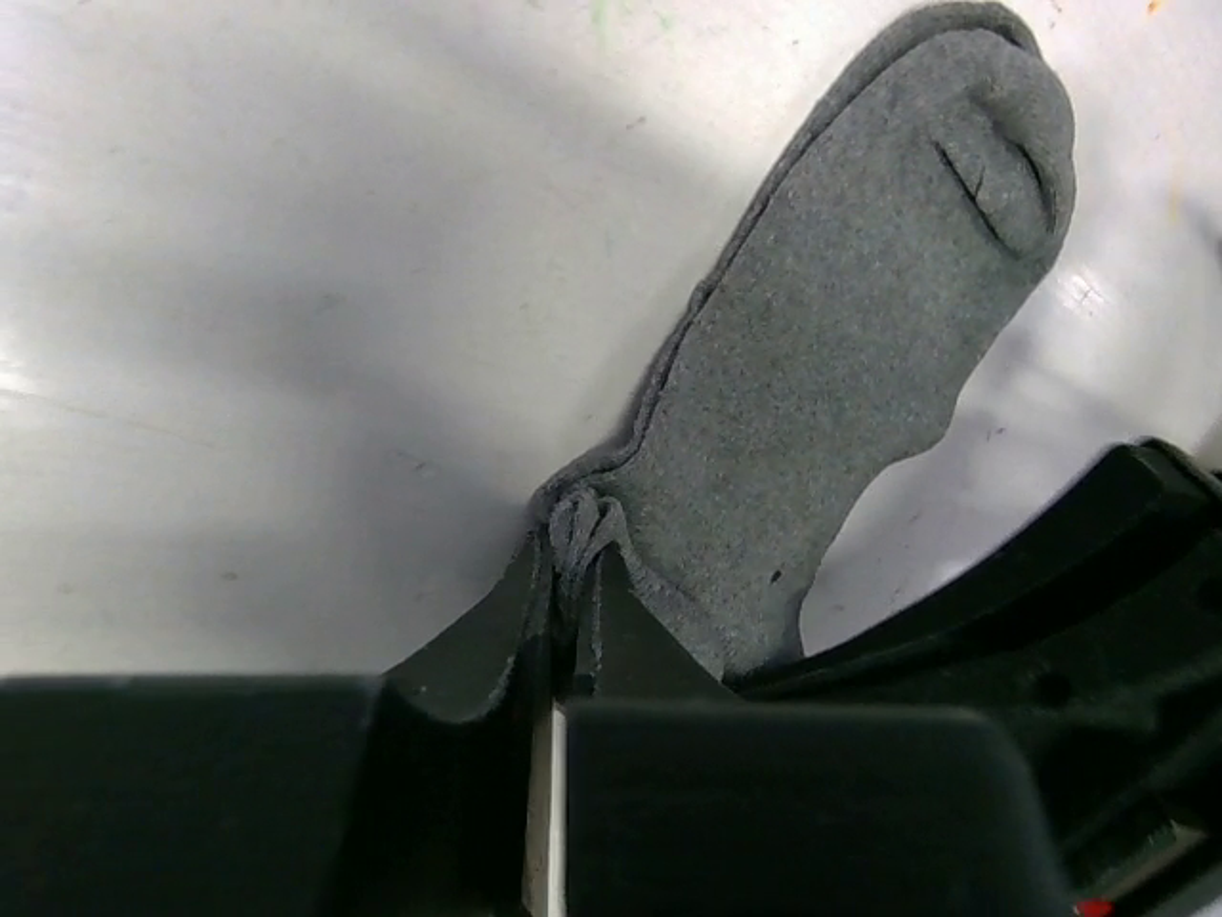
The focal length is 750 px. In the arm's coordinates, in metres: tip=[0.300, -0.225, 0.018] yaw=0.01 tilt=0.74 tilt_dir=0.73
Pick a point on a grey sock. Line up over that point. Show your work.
Grey sock: pixel (905, 224)
Where the gripper would land: (555, 533)
Gap right in the picture ≈ 0.094 m
Gap up in the picture ≈ 0.058 m
Picture right, in the arm's axes = (cos(yaw), sin(yaw)) = (cos(0.01), sin(0.01)) = (1.000, 0.010)
Picture up, in the arm's axes = (-sin(yaw), cos(yaw)) = (-0.010, 1.000)
Move = gap right × picture right + gap up × picture up = 0.094 × (1.000, 0.010) + 0.058 × (-0.010, 1.000) = (0.093, 0.059) m
New position = tip + move = (0.300, -0.225) + (0.093, 0.059) = (0.393, -0.166) m
Length of the move = √(0.093² + 0.059²) = 0.110 m
Already lined up (within 0.02 m)? 0.110 ≥ 0.02, so no
